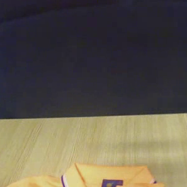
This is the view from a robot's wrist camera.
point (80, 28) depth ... 35.2 cm
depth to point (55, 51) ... 40.1 cm
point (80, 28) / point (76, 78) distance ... 13.4 cm
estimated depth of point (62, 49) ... 39.5 cm
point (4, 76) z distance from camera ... 47.9 cm
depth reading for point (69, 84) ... 46.3 cm
